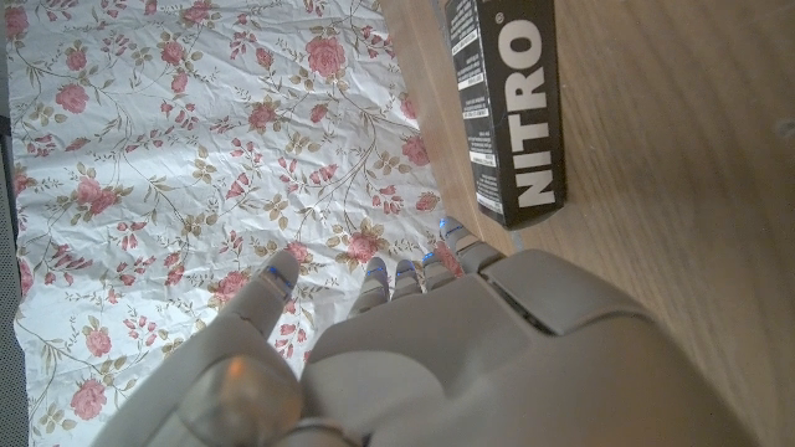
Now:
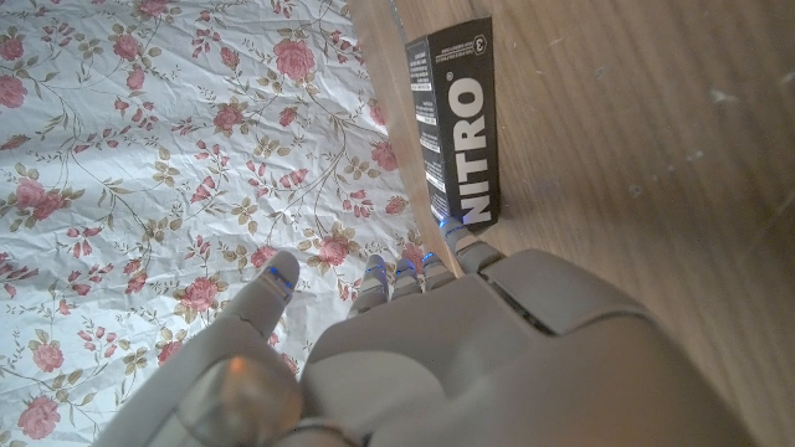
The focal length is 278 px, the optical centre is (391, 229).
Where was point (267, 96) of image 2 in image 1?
[299, 93]
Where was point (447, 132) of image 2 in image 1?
[498, 90]
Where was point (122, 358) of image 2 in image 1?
[161, 347]
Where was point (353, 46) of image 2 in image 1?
[384, 40]
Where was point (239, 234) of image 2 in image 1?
[269, 229]
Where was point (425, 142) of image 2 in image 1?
[469, 111]
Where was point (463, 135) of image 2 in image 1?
[518, 92]
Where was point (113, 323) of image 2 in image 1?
[154, 313]
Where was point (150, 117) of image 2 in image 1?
[192, 117]
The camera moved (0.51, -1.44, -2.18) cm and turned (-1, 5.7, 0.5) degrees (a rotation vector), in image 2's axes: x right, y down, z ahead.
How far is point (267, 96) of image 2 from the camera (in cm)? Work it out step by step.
Same point in image 1: (299, 93)
Lens distortion: small, but non-square pixels can throw off triangulation
Depth by eye ≈ 57.0 cm
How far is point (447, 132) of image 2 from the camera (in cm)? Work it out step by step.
Same point in image 1: (498, 90)
Lens distortion: small, but non-square pixels can throw off triangulation
Depth by eye ≈ 17.6 cm
